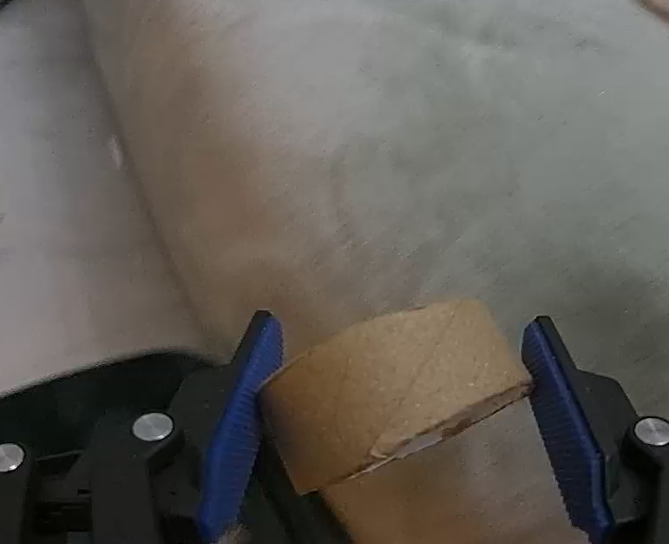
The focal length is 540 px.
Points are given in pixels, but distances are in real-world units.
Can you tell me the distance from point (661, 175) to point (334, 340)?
18.4 cm

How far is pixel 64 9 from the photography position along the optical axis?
940 millimetres

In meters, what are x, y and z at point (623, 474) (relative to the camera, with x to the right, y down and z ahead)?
(0.042, 0.033, 0.069)

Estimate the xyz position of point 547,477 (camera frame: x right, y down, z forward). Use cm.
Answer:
(6.4, 6.7, 15.1)

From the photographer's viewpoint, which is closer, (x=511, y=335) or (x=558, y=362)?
(x=558, y=362)

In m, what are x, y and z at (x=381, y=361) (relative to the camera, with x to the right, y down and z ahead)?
(0.008, 0.015, 0.090)

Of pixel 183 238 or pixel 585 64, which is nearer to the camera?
pixel 585 64

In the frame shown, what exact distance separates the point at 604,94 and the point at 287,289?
6.95 inches

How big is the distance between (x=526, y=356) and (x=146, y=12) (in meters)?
0.380

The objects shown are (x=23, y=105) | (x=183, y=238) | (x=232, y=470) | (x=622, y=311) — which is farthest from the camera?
(x=23, y=105)

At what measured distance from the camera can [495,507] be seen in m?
0.158

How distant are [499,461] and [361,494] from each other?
3.14 inches

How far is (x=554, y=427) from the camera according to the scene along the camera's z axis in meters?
0.092

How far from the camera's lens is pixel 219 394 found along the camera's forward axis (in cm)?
9.5

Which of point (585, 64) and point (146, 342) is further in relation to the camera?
point (146, 342)

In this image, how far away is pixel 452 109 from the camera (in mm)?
216

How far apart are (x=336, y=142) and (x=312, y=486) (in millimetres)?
157

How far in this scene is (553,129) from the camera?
0.210 meters

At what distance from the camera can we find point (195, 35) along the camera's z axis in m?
0.286

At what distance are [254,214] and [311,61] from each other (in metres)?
0.077

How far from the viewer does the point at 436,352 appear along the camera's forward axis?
9.2 cm

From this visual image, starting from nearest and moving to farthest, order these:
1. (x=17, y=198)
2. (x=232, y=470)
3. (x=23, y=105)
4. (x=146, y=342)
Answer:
(x=232, y=470) → (x=146, y=342) → (x=17, y=198) → (x=23, y=105)

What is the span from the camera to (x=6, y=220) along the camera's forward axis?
2.216ft
